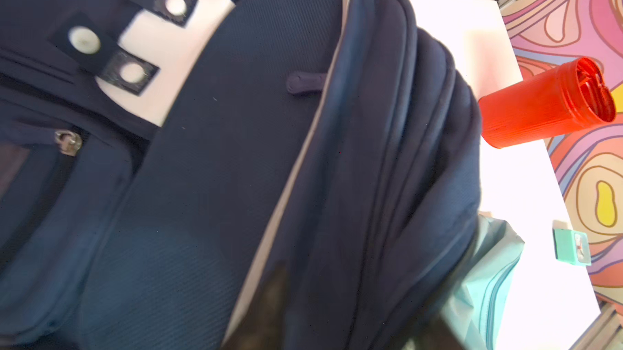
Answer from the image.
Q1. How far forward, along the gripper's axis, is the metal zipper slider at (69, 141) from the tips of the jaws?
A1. 0.064 meters

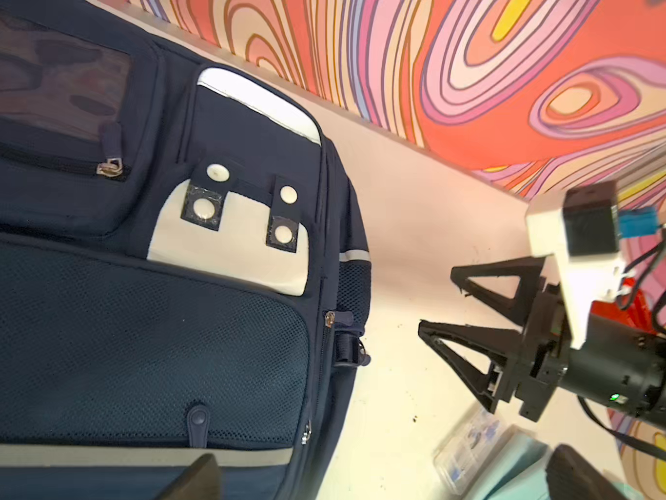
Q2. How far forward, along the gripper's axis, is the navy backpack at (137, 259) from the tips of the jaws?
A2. 0.127 meters

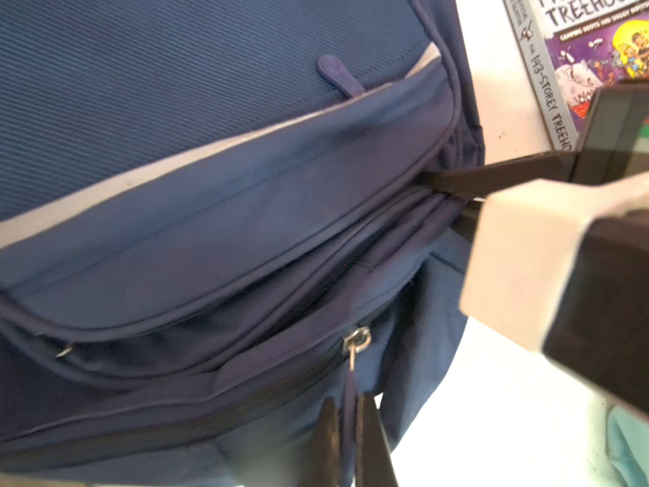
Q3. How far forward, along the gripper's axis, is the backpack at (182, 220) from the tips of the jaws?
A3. 0.045 meters

